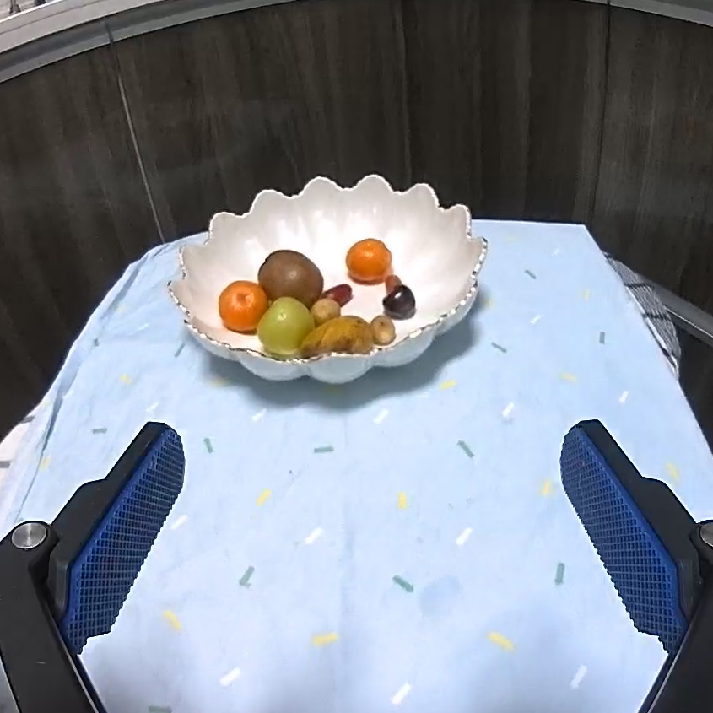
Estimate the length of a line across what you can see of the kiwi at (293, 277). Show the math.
Actual size ≈ 6.2 cm
Edges: (257, 271), (323, 283)
Apparent size = sqrt((323 - 257)^2 + (283 - 271)^2) = 67 px
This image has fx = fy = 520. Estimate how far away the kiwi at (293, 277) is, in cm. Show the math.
Distance = focal length * actual size / apparent size = 520 * 6.2 / 67 = 48.1 cm
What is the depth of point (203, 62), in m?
0.624
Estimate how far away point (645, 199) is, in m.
0.521
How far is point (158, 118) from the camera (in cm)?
62.6
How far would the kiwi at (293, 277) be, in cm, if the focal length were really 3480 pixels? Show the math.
Distance = focal length * actual size / apparent size = 3480 * 6.2 / 67 = 322.0 cm
